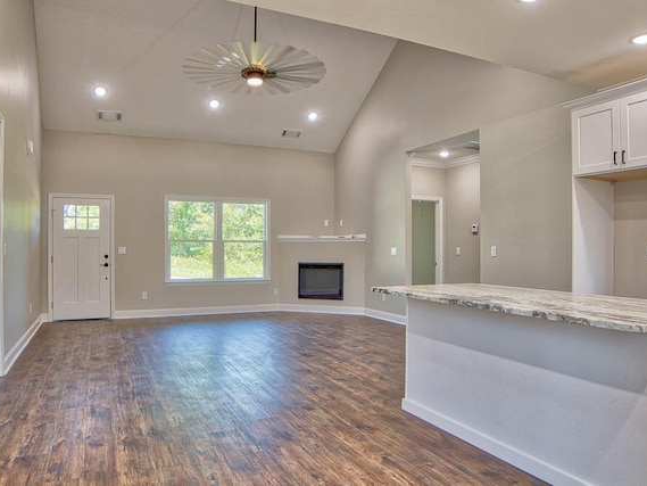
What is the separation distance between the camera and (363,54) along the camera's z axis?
22.2 ft

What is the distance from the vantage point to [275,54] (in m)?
4.40

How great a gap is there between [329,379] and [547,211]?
261 cm

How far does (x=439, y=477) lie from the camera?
7.55 feet

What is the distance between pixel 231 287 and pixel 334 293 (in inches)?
70.0

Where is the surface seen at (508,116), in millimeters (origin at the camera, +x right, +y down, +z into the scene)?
(1935, -1318, 4937)

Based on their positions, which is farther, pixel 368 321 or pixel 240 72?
pixel 368 321

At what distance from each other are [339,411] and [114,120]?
5.86 metres

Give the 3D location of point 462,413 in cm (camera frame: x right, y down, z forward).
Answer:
(83, 102, 282)

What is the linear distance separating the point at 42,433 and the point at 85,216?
16.6ft

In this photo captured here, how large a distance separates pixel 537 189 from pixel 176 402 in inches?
149

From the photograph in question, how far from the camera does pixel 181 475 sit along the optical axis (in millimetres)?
2301

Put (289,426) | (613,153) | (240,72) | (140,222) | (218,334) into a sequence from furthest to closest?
(140,222) → (218,334) → (240,72) → (613,153) → (289,426)

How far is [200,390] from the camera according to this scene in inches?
144

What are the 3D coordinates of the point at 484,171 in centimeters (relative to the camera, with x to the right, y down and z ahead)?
(179, -80, 525)

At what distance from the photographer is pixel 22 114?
4922 mm

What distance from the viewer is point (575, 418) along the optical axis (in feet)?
7.09

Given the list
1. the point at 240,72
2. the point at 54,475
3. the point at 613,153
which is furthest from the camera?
the point at 240,72

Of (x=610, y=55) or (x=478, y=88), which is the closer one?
(x=610, y=55)

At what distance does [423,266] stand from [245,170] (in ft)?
12.5

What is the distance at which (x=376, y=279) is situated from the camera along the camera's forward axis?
732cm

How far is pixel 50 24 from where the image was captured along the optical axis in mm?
5511
